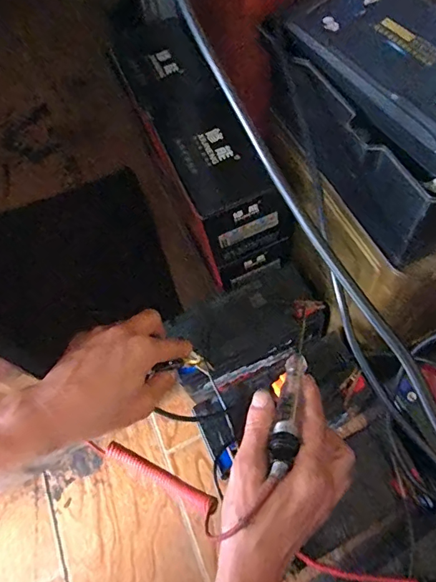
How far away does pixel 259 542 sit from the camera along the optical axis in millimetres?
334

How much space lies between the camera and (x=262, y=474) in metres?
0.350

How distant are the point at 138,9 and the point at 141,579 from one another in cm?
70.9

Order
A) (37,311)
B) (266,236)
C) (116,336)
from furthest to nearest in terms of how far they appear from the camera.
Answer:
(37,311)
(266,236)
(116,336)

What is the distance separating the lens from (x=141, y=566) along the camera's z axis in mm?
579

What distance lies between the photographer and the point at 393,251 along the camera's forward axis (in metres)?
0.311

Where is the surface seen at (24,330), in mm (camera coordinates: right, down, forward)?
(-336, 64, 833)

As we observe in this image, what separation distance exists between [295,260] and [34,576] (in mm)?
485

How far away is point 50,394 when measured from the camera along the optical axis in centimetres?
37.3

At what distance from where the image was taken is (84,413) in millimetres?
372

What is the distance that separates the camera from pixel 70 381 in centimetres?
37.8

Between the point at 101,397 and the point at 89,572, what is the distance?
328mm

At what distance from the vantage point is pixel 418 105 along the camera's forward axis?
24.6 cm

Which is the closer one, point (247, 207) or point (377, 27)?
point (377, 27)

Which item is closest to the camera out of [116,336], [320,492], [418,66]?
[418,66]

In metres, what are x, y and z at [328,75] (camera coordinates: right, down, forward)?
(0.077, -0.150, 0.293)

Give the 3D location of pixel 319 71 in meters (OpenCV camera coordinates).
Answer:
(0.072, -0.156, 0.299)

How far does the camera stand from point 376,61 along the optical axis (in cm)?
27.0

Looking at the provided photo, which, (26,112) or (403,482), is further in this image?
(26,112)

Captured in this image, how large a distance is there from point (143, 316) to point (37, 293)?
483 mm

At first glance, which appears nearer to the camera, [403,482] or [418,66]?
[418,66]

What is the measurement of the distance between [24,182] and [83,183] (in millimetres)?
114

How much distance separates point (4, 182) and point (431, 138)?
2.716ft
